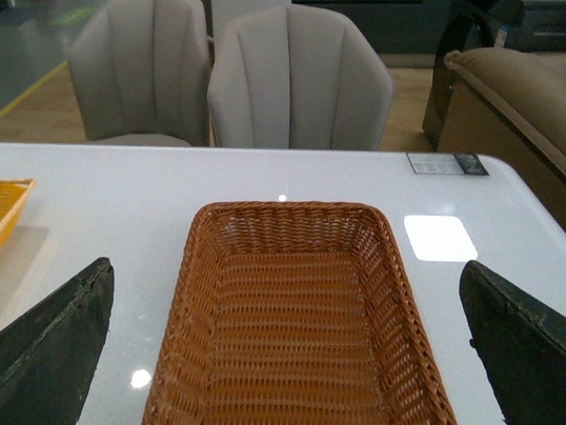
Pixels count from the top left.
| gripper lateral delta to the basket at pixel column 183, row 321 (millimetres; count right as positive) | -76 |
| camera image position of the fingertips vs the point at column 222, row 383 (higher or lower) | higher |
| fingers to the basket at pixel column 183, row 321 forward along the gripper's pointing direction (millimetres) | 209 |
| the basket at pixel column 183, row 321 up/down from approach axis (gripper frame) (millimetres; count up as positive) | -259 |
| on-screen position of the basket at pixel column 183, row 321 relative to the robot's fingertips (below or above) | below |
